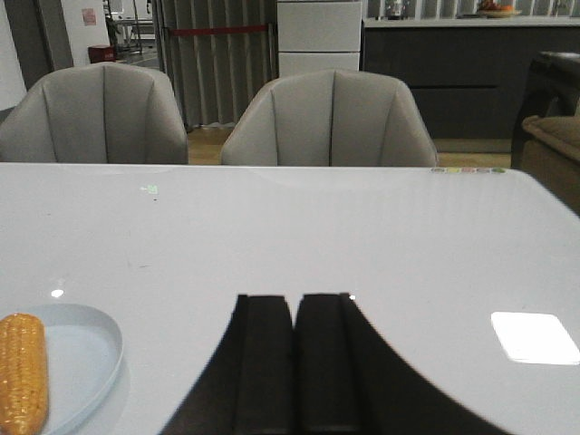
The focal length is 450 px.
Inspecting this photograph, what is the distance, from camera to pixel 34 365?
0.37 metres

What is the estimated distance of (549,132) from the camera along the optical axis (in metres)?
1.45

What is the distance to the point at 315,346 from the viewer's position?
3.79 inches

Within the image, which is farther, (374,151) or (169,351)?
(374,151)

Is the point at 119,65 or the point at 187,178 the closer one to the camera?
the point at 187,178

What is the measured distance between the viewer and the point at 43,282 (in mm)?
543

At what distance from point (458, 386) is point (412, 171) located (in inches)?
21.27

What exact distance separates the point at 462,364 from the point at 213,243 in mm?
349

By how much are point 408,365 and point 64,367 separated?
0.42 meters

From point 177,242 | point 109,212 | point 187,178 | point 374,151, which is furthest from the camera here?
point 374,151

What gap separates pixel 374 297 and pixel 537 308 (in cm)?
16.9

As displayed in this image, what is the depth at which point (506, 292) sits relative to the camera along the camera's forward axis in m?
0.51

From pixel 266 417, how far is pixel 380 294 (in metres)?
0.45

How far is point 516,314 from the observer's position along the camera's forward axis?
468 mm

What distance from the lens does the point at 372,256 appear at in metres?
0.58

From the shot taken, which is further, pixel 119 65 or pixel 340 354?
pixel 119 65

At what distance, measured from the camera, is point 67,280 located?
0.55m

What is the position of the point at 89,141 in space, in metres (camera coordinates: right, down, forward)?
(-0.530, -0.175, 1.204)

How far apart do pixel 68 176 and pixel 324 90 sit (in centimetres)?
58.2

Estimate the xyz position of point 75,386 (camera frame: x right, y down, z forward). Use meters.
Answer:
(-0.185, 0.157, 0.394)

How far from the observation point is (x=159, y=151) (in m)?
1.13

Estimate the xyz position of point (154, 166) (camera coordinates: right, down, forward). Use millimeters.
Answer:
(-273, -84, 921)

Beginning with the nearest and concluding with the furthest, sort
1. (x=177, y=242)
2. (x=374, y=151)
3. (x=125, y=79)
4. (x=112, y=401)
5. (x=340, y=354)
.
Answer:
(x=340, y=354) → (x=112, y=401) → (x=177, y=242) → (x=374, y=151) → (x=125, y=79)
